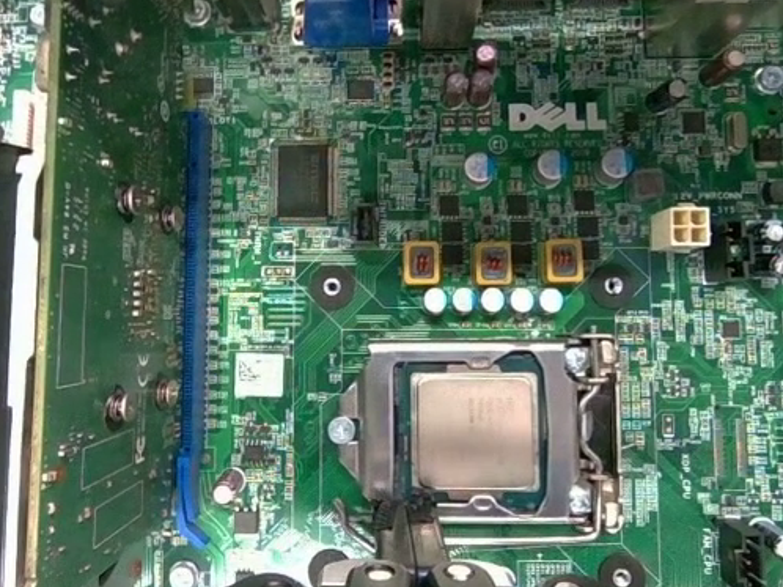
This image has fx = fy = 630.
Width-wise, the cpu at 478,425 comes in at 3.2 cm.
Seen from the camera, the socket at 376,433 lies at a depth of 16.1 cm.
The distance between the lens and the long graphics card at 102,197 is 11.6 cm.
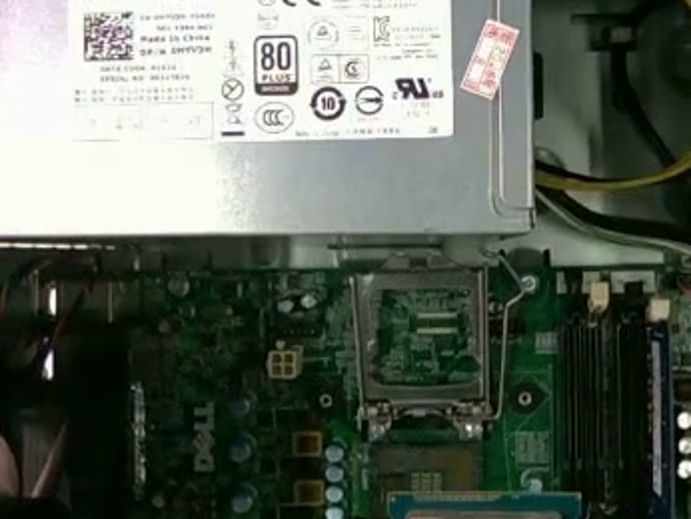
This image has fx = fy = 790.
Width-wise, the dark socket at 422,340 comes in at 4.6 cm.
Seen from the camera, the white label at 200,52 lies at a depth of 15.9 cm.
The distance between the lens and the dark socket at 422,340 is 29.7 cm.
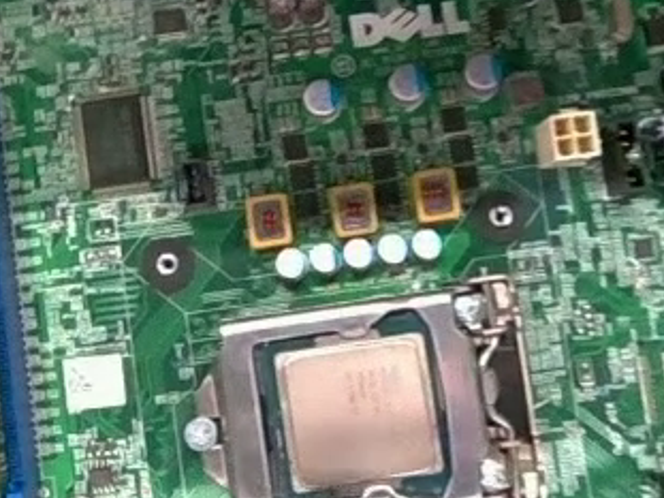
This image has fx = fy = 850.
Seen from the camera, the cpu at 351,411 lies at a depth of 18.0 cm.
